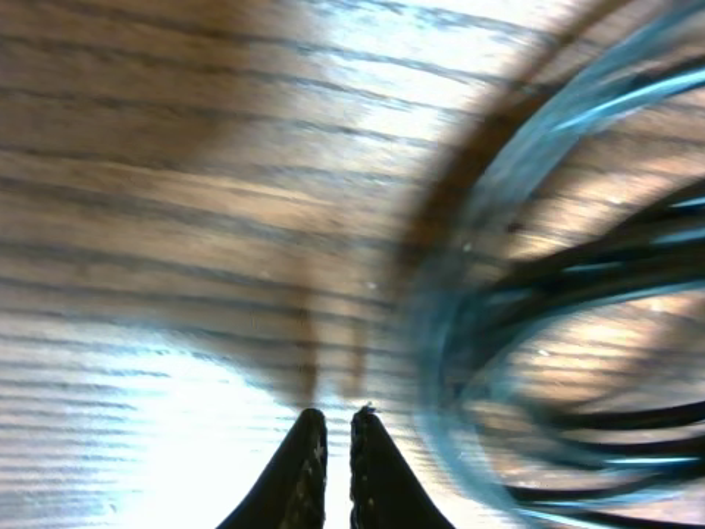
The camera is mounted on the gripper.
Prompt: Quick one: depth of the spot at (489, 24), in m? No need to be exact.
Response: 0.07

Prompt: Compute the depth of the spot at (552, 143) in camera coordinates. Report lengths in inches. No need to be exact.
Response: 3

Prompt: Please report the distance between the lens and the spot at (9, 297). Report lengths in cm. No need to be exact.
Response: 7

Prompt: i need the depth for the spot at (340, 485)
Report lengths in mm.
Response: 119

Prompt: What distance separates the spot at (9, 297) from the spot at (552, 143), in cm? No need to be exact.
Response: 9

